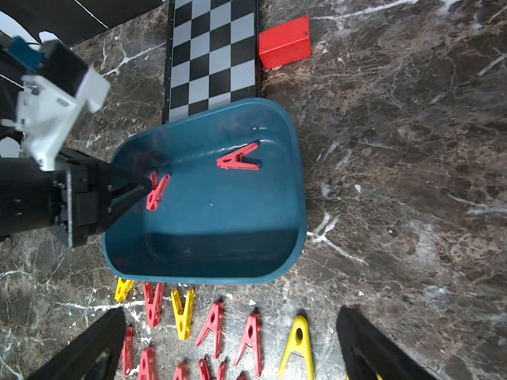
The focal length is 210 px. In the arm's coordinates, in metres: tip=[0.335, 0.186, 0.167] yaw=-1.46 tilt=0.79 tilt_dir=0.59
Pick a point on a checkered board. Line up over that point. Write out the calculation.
Checkered board: pixel (212, 66)
Where the gripper would land: (291, 275)
Gap right in the picture ≈ -0.082 m
Gap up in the picture ≈ 0.248 m
Picture right, in the arm's axes = (cos(yaw), sin(yaw)) = (cos(-1.46), sin(-1.46)) = (0.111, -0.994)
Picture up, in the arm's axes = (-sin(yaw), cos(yaw)) = (0.994, 0.111)
Move = gap right × picture right + gap up × picture up = -0.082 × (0.111, -0.994) + 0.248 × (0.994, 0.111) = (0.237, 0.109) m
Target = tip + move = (0.335, 0.186) + (0.237, 0.109) = (0.572, 0.295) m
Length of the move = √(0.237² + 0.109²) = 0.261 m
Lined up before the move (within 0.02 m)? 0.261 ≥ 0.02, so no
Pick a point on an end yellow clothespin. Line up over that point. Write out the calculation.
End yellow clothespin: pixel (123, 292)
Where the gripper would land: (291, 275)
Gap right in the picture ≈ -0.240 m
Gap up in the picture ≈ -0.034 m
Picture right, in the arm's axes = (cos(yaw), sin(yaw)) = (cos(-1.46), sin(-1.46)) = (0.111, -0.994)
Picture up, in the arm's axes = (-sin(yaw), cos(yaw)) = (0.994, 0.111)
Move = gap right × picture right + gap up × picture up = -0.240 × (0.111, -0.994) + (-0.034) × (0.994, 0.111) = (-0.060, 0.235) m
Target = tip + move = (0.335, 0.186) + (-0.060, 0.235) = (0.275, 0.421) m
Length of the move = √((-0.060)² + 0.235²) = 0.243 m
Lined up before the move (within 0.02 m)? 0.243 ≥ 0.02, so no
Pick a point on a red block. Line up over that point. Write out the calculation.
Red block: pixel (284, 44)
Where the gripper would land: (291, 275)
Gap right in the picture ≈ 0.012 m, after correcting for the viewing angle (in raw pixels, the point is left of the landing spot)
Gap up in the picture ≈ 0.243 m
Picture right, in the arm's axes = (cos(yaw), sin(yaw)) = (cos(-1.46), sin(-1.46)) = (0.111, -0.994)
Picture up, in the arm's axes = (-sin(yaw), cos(yaw)) = (0.994, 0.111)
Move = gap right × picture right + gap up × picture up = 0.012 × (0.111, -0.994) + 0.243 × (0.994, 0.111) = (0.243, 0.015) m
Target = tip + move = (0.335, 0.186) + (0.243, 0.015) = (0.578, 0.201) m
Length of the move = √(0.243² + 0.015²) = 0.243 m
Lined up before the move (within 0.02 m)? 0.243 ≥ 0.02, so no
